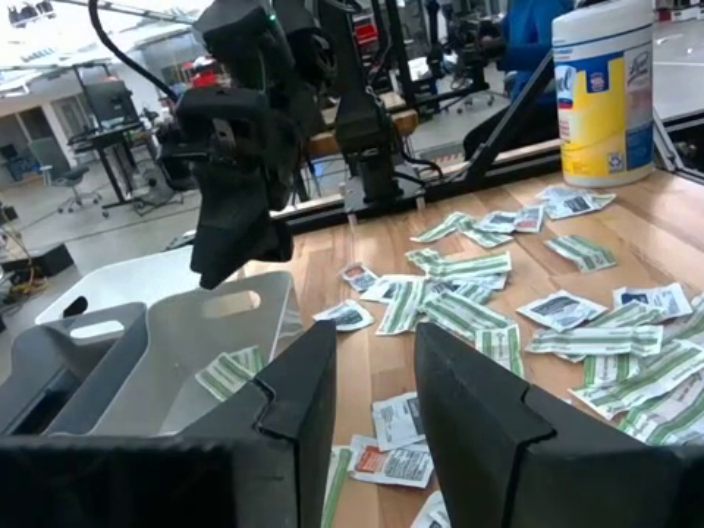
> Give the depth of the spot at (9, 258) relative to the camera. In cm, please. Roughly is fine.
361 cm from the camera.
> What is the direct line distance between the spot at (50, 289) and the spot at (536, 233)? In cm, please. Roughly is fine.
Best guess: 384 cm.
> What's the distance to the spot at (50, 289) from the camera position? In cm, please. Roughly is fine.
That's 349 cm.
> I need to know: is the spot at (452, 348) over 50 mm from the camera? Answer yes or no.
yes
